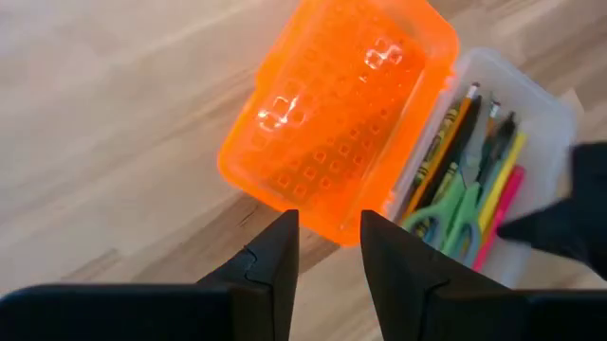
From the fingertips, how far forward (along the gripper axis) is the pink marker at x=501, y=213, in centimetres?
17.3 centimetres.
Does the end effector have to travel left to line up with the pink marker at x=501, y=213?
No
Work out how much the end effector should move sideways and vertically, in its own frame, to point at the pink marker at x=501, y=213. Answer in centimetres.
18.2 centimetres to the right and 8.5 centimetres down.
